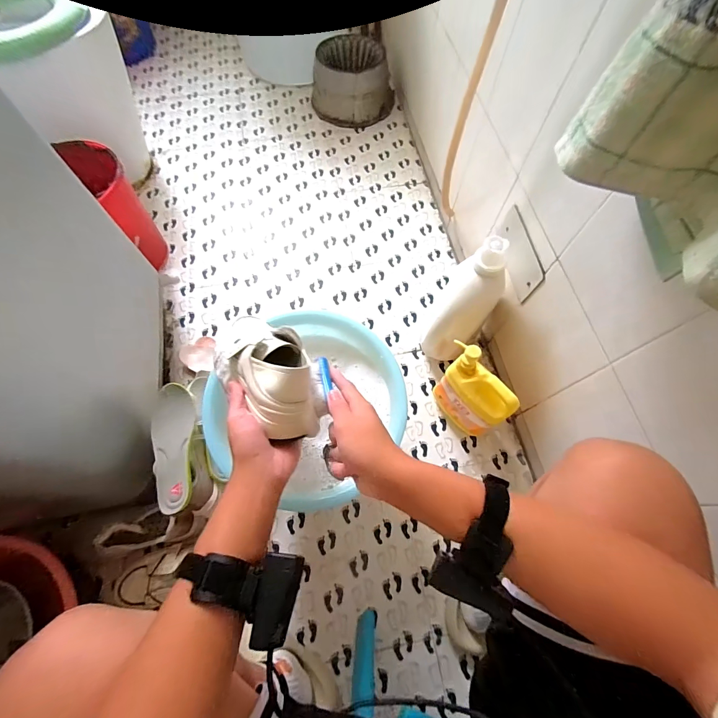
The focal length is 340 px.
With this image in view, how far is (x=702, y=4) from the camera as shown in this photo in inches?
9.52

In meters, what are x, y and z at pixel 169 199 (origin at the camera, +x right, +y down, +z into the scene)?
(-0.617, -0.518, 1.123)

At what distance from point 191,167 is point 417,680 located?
151.6 centimetres

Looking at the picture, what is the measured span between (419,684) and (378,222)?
114.2 cm

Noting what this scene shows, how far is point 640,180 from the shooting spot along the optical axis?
349mm

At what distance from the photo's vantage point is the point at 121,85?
3.053 feet

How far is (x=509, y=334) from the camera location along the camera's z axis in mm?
801

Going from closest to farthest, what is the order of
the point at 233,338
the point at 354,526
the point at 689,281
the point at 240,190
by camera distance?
the point at 689,281 < the point at 233,338 < the point at 354,526 < the point at 240,190

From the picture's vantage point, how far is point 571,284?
581 mm

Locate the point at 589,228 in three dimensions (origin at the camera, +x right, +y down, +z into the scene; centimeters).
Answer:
(34.7, -19.6, 51.9)

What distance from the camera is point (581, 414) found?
2.333 feet

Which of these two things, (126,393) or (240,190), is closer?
(126,393)

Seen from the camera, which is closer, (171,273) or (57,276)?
(57,276)

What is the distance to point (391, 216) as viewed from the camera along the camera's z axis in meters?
1.091

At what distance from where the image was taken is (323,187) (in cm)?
114.7

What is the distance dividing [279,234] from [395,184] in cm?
43.3

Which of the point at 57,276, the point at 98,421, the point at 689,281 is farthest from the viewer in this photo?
the point at 98,421

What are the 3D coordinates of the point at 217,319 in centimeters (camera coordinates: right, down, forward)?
(-39.4, -11.0, 95.9)

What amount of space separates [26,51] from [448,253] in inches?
43.15

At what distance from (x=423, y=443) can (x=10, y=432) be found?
76.4cm

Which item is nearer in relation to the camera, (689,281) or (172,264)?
(689,281)

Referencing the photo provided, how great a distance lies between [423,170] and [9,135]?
3.462 feet

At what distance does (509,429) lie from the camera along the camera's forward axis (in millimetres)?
840
